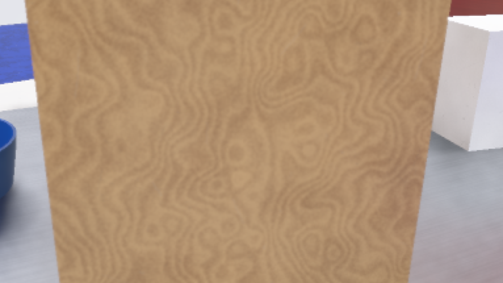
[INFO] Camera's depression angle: 21°
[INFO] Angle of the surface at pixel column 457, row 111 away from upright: 0°
